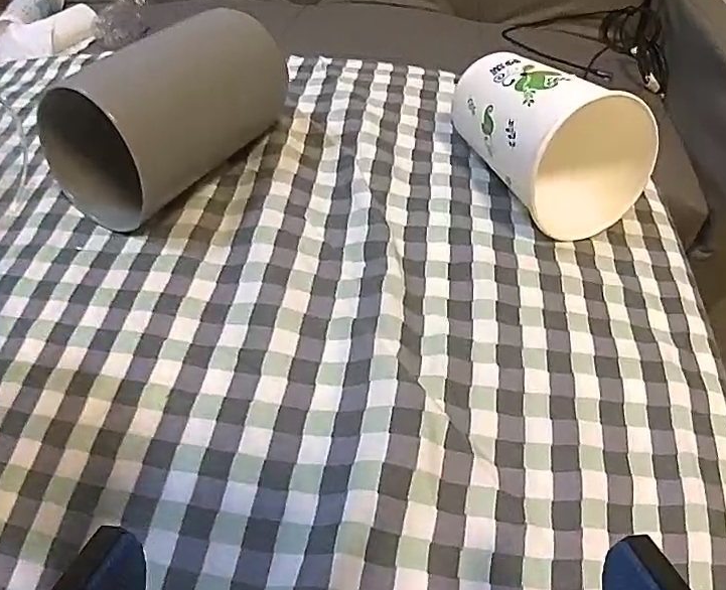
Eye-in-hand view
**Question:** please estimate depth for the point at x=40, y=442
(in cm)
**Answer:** 18.1 cm.

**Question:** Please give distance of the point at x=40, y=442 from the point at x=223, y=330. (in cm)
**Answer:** Just about 7.6 cm.

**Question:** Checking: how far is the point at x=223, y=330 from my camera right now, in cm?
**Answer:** The point at x=223, y=330 sits about 21.8 cm away.

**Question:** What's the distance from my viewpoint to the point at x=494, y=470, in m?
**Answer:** The depth is 0.185 m.

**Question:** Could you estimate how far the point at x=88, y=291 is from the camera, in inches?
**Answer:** Approximately 9.0 in.

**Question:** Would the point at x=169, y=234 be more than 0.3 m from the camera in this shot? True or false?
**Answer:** false

